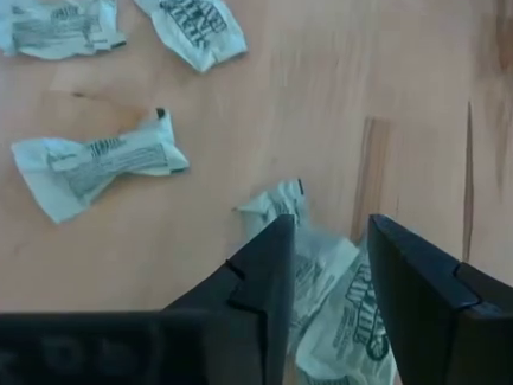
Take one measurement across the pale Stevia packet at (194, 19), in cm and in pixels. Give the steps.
Physical size ≈ 3.2 cm
Opposite edges: (162, 41), (222, 1)
Apparent size = sqrt((222 - 162)^2 + (41 - 1)^2) = 72 px
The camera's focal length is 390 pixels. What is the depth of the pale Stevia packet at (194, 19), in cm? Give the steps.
Depth = focal length * physical size / apparent size = 390 * 3.2 / 72 = 17.3 cm
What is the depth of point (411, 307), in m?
0.07
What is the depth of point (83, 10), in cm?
16.2
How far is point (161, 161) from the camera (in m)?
0.14
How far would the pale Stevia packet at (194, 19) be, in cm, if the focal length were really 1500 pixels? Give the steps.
Depth = focal length * physical size / apparent size = 1500 * 3.2 / 72 = 66.7 cm
